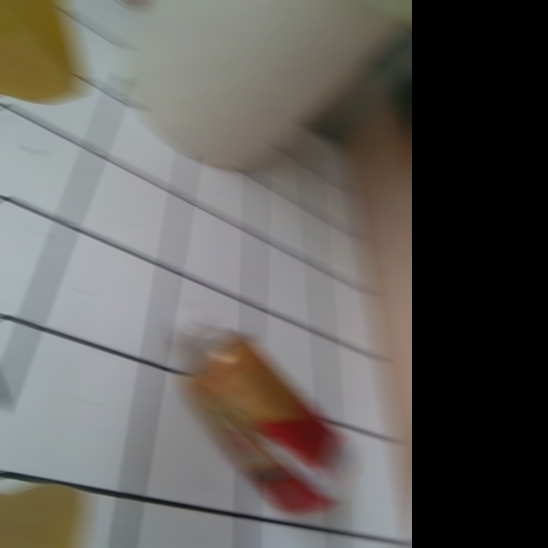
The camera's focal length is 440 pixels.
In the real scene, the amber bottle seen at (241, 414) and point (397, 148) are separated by 53.0 centimetres, point to point.
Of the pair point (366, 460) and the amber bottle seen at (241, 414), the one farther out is point (366, 460).
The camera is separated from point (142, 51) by 48.2 centimetres.
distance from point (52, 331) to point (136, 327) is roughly 7.0 centimetres
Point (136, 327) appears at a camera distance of 36.6 centimetres.
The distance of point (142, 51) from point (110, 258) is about 25.2 centimetres.
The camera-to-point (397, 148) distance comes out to 66.3 centimetres.
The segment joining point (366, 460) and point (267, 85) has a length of 39.3 centimetres.
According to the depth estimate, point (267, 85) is 43.0 centimetres from the camera.
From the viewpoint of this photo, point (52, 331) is 32.5 centimetres away.
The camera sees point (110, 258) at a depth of 38.5 centimetres.
